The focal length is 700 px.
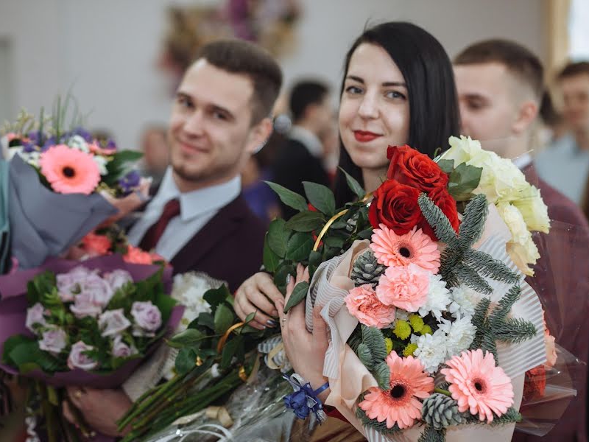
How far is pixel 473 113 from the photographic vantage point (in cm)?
240

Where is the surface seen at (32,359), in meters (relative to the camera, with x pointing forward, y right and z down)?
(1.74, -0.65, 0.34)

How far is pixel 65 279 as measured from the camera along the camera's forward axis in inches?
68.5

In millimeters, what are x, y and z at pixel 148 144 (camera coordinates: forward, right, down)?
(6551, -1360, -709)

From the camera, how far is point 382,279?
3.87 feet

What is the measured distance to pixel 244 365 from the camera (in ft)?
5.06

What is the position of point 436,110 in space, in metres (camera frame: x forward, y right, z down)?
(1.65, 0.33, -0.26)

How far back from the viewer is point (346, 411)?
121 centimetres

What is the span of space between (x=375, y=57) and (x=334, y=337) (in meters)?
0.75

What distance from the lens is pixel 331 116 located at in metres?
5.40

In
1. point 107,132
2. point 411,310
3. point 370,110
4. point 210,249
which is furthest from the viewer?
point 107,132

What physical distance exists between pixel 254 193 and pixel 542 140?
3.13 meters

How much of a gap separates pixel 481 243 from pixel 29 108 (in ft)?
21.8

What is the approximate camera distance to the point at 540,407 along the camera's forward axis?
51.2 inches

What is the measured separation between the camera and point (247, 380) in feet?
5.02

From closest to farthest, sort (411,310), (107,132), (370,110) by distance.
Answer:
(411,310) → (370,110) → (107,132)

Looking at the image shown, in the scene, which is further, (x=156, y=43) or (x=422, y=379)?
(x=156, y=43)

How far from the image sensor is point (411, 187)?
1230 millimetres

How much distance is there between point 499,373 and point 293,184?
3213 mm

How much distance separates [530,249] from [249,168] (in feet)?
11.4

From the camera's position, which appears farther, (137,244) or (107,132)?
(107,132)

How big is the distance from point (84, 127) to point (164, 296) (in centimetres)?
58

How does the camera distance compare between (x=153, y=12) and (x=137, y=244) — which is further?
(x=153, y=12)
